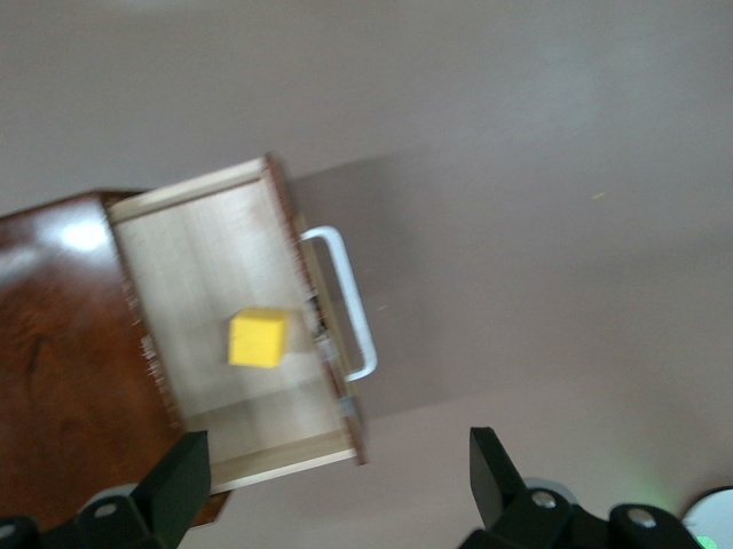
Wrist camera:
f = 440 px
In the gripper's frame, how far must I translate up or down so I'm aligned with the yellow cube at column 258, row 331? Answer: 2.8 cm down
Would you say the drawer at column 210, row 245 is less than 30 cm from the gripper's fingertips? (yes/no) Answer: no
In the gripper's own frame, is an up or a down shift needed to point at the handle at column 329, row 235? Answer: up
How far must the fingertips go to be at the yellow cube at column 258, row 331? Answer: 29.9 cm
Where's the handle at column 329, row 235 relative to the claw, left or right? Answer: left
